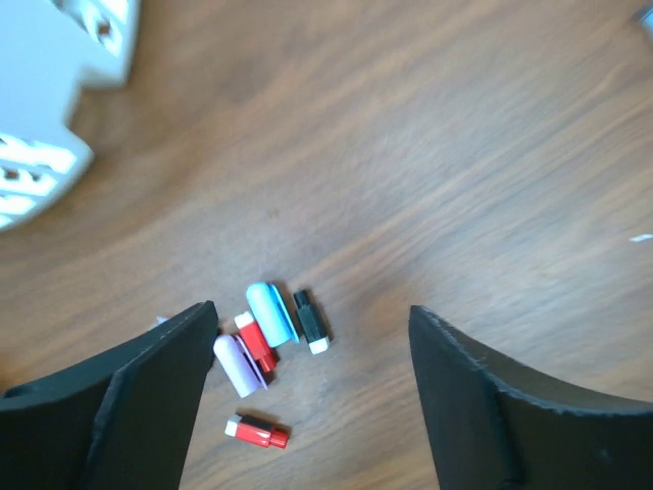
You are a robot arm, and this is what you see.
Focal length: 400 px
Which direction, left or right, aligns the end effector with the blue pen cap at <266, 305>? left
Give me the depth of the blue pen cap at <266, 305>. 24.6 centimeters
